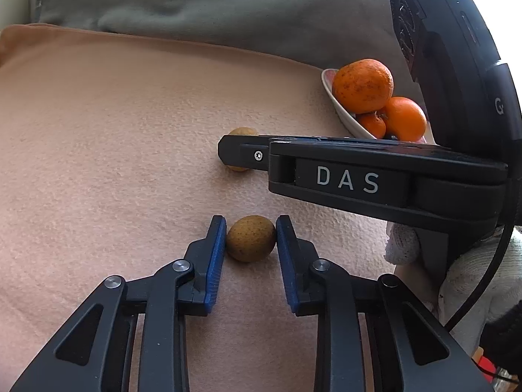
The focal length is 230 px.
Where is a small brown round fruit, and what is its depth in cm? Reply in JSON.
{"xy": [252, 235], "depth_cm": 11.0}
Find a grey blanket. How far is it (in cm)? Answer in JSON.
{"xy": [326, 15], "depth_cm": 23.3}
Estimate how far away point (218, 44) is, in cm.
25.5
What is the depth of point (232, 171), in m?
0.156
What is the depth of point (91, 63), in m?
0.183
